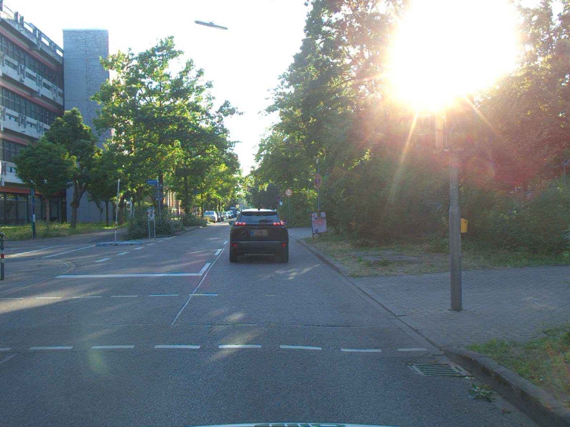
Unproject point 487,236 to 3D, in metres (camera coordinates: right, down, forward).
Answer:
(5.83, 0.63, 16.74)

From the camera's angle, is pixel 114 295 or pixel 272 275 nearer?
pixel 114 295

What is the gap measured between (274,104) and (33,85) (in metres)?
22.7

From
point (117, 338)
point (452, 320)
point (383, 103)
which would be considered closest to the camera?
point (117, 338)

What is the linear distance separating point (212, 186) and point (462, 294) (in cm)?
6192

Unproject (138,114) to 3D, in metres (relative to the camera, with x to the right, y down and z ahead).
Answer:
(-9.46, -6.12, 36.95)

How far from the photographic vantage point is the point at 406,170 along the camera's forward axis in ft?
57.2

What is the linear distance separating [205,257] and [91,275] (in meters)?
5.44

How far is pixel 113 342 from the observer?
6.85 m

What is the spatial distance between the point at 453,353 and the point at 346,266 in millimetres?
8747

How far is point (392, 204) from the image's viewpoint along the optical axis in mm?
21109

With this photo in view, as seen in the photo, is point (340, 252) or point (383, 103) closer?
point (340, 252)

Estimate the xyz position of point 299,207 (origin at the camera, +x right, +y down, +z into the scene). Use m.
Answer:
(1.32, -0.51, 54.52)

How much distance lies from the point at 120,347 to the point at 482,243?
12283mm

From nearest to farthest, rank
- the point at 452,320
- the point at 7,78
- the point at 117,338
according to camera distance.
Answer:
the point at 117,338 → the point at 452,320 → the point at 7,78

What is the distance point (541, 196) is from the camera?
51.4ft

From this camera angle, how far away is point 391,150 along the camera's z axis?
59.6ft

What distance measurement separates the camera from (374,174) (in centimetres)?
2034

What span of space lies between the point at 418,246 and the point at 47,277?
1107cm

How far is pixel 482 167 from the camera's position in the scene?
17029 mm

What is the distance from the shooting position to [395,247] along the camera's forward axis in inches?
722

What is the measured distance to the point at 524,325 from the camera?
294 inches

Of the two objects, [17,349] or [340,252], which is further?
[340,252]
